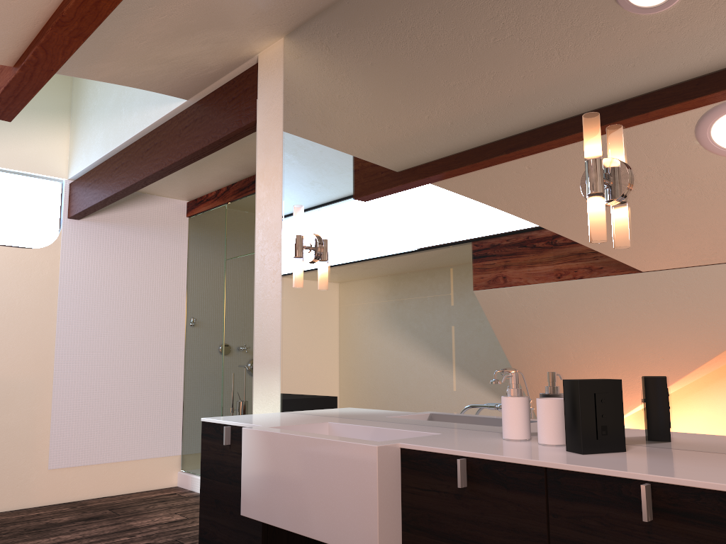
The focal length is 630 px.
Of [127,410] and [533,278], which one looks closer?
[533,278]

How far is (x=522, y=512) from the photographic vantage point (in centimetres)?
132

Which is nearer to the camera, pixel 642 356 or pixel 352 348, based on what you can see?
pixel 642 356

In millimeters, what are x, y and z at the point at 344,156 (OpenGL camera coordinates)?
(-70, 542, -2427)

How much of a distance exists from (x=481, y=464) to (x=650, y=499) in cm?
38

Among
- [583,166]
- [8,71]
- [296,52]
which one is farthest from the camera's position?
[296,52]

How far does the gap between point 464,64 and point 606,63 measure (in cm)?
50

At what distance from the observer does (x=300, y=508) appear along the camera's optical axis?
175cm

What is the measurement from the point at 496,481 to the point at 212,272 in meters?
4.25

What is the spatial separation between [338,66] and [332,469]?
64.1 inches

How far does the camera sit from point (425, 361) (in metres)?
2.03

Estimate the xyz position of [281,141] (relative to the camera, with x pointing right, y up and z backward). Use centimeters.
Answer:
(-36, 69, -279)

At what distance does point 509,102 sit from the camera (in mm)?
1879

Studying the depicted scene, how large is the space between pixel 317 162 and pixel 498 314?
3.62 ft

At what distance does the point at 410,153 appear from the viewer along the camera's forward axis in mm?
2163

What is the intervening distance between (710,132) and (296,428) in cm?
144

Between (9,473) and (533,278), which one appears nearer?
(533,278)

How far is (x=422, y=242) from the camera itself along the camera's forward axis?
2.08 meters

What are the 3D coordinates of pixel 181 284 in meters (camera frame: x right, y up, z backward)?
(-1.61, 0.11, -5.58)

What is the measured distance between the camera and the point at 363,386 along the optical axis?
7.34 feet

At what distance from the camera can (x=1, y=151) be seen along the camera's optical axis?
4725mm

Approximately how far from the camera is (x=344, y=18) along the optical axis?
254 cm

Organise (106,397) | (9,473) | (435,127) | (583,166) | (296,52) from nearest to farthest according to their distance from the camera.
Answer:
1. (583,166)
2. (435,127)
3. (296,52)
4. (9,473)
5. (106,397)
